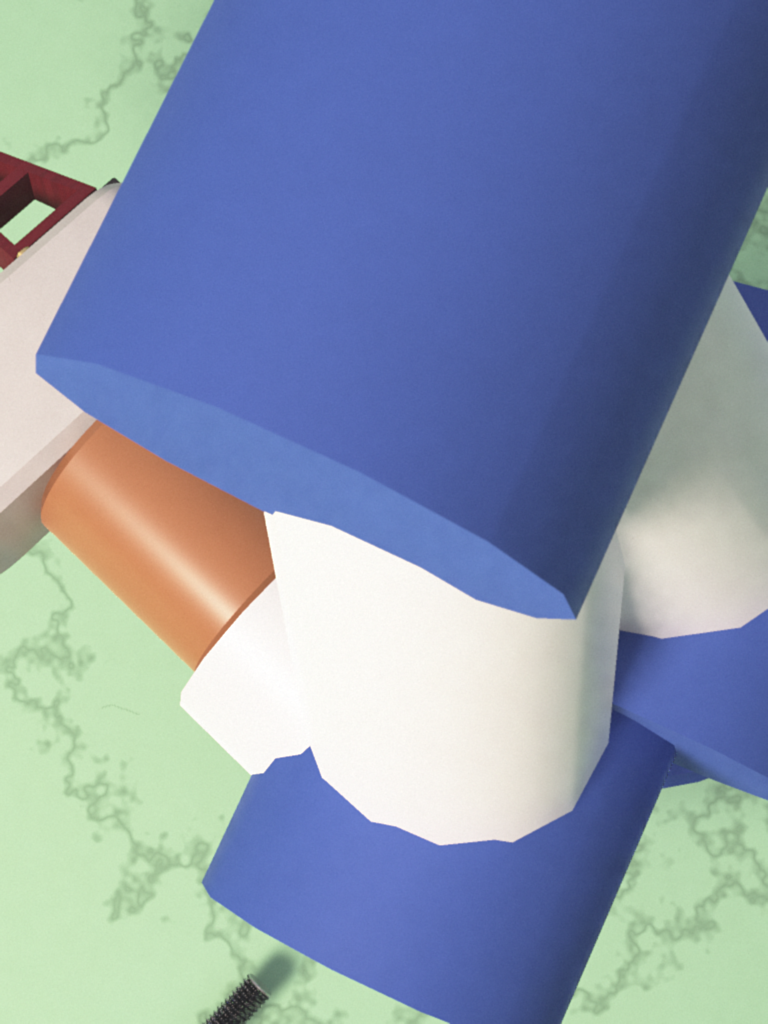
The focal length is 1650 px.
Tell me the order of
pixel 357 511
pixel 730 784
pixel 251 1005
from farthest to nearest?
pixel 251 1005, pixel 730 784, pixel 357 511

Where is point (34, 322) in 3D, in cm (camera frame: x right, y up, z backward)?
(-9.6, 5.2, -45.5)

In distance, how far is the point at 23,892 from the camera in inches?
24.04

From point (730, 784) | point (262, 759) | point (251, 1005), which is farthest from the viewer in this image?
point (251, 1005)

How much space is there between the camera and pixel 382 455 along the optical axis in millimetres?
242

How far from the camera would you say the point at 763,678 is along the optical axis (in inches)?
16.09

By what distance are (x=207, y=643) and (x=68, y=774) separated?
19.5cm

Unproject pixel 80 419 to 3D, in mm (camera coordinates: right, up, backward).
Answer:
(-83, 25, -450)

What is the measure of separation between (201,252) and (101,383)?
0.03 meters

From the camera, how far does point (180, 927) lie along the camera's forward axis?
60.8cm

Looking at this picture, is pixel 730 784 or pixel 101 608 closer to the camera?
pixel 730 784

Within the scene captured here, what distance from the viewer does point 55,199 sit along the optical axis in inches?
19.64

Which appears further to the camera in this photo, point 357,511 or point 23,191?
point 23,191

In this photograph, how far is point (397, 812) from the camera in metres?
0.40

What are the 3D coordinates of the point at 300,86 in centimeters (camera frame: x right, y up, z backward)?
(-1.3, 6.6, -25.5)

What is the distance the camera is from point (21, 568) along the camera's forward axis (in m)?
0.63

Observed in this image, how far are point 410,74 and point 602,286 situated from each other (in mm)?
44

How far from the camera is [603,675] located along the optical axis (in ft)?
1.26

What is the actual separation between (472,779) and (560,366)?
0.510ft

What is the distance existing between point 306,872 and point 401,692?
0.08 meters

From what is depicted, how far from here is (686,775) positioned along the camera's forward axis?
582 mm

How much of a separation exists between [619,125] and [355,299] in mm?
51
